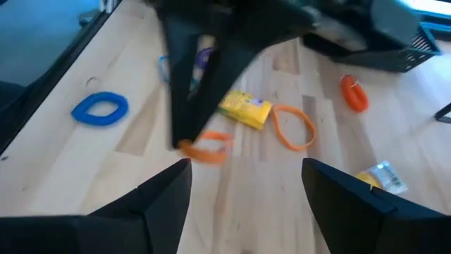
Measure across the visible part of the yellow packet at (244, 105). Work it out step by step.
Actual span ≈ 3.8 cm
Edge pixels: (238, 121), (250, 94)
Span in pixels = √((250 - 238)² + (121 - 94)²) = 30 px
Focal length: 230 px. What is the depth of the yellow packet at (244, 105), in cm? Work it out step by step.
Distance from the camera = focal length · actual span / span in pixels = 230 · 3.8 / 30 = 29.1 cm
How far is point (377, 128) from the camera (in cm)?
30.8
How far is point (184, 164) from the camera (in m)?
0.096
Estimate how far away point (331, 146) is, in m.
0.281
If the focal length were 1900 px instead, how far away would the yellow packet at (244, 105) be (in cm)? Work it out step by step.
Distance from the camera = focal length · actual span / span in pixels = 1900 · 3.8 / 30 = 240.7 cm
